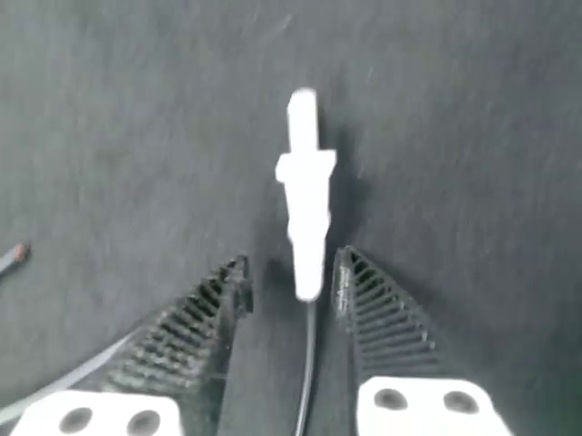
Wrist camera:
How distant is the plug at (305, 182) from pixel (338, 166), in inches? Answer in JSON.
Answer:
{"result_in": 0.4}
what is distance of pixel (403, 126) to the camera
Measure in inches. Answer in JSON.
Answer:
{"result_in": 4.7}
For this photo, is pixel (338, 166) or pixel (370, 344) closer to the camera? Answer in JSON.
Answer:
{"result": "pixel (370, 344)"}
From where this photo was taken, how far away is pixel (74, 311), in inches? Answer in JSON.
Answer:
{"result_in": 5.2}
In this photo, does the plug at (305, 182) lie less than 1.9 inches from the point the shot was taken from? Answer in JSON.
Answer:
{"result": false}
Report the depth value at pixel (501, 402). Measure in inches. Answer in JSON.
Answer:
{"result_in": 4.9}
